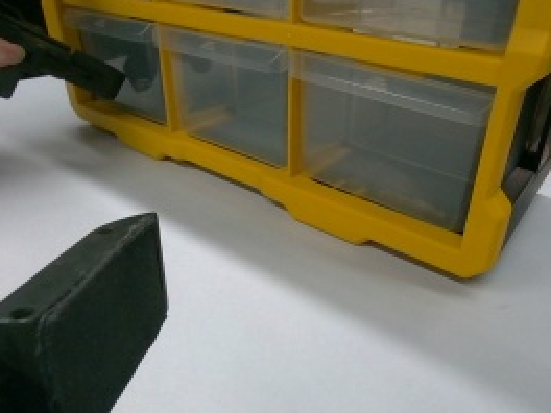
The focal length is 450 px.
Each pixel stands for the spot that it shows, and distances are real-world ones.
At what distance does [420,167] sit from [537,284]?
92mm

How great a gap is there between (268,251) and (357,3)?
0.144 metres

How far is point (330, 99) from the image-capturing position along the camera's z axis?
260 millimetres

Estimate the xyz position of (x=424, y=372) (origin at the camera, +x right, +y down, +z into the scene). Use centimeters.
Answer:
(6.5, 7.2, 18.9)

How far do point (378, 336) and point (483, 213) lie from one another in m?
0.077

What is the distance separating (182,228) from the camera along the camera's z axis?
0.293 metres

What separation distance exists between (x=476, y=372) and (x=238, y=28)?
8.93 inches

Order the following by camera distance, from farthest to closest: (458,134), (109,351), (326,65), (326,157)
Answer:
(326,157) > (326,65) > (458,134) > (109,351)

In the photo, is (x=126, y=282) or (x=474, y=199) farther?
(x=474, y=199)

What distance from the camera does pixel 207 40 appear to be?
0.969ft

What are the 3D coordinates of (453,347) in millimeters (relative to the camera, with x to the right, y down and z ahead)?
(82, 65, 200)

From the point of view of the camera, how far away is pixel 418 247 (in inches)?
9.47

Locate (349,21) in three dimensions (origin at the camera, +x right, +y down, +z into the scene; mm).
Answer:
(39, -96, 231)

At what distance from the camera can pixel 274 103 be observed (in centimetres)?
29.2

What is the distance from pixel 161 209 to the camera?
314 mm

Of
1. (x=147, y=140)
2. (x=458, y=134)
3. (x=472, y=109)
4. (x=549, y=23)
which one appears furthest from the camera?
(x=147, y=140)

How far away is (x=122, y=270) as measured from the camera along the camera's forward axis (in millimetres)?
82

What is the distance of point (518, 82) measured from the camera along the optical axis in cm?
17.7

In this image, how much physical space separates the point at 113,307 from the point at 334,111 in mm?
206

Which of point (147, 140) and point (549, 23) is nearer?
point (549, 23)

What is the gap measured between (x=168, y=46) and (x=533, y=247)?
0.274 meters

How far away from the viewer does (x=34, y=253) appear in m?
0.273

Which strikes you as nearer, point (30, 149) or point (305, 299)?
point (305, 299)
